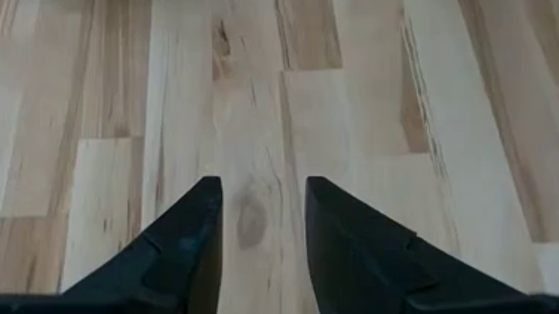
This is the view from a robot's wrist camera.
Prompt: I want to know how far the point at (85, 162) is from the camera.
(1) 11.6 in
(2) 22.0 in
(3) 6.1 in
Response: (1)

Prompt: What's the depth to the point at (498, 17)?
(1) 1.6 in
(2) 3.2 in
(3) 6.6 in
(4) 13.6 in
Response: (4)

Prompt: What is the distance between the camera and the point at (175, 233)?
(1) 3.0 in
(2) 1.1 in
(3) 1.8 in
Response: (1)

